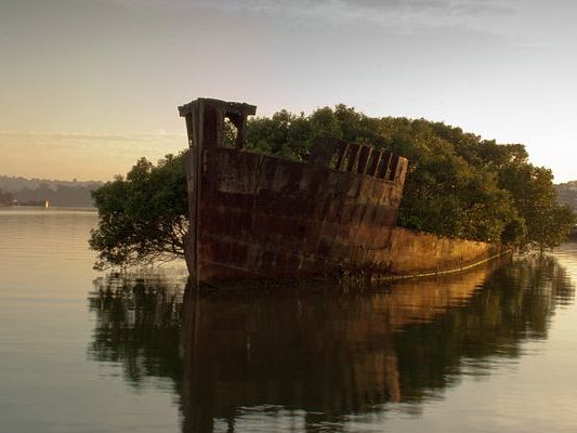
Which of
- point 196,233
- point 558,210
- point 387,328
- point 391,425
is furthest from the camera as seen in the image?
point 558,210

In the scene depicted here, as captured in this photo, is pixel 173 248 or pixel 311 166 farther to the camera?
pixel 173 248

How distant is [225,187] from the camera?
2657 centimetres

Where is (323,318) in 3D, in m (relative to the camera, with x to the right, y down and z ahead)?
(1.01, 2.99, 22.15)

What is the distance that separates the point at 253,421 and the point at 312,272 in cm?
1792

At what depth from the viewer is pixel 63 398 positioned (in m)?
12.2

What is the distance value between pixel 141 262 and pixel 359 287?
538 inches

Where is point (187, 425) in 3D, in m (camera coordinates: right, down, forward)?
(-1.46, 3.04, 11.00)

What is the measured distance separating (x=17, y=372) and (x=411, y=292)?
1914 cm

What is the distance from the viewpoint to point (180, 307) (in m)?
23.6

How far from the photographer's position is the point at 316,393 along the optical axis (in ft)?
43.2

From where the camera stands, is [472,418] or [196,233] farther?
[196,233]

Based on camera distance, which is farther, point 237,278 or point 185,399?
point 237,278

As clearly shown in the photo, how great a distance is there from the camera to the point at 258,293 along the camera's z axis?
27.0m

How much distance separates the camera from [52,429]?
34.9 ft

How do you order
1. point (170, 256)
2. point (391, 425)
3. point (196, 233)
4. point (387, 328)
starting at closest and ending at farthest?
point (391, 425) < point (387, 328) < point (196, 233) < point (170, 256)

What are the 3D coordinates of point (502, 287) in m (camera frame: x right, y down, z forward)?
(9.93, 3.28, 35.25)

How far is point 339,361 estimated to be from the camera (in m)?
16.1

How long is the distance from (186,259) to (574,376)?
17692mm

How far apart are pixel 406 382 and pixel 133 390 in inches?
200

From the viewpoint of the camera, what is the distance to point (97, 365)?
580 inches

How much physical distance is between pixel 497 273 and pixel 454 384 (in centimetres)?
3192

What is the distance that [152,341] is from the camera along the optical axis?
58.2 feet
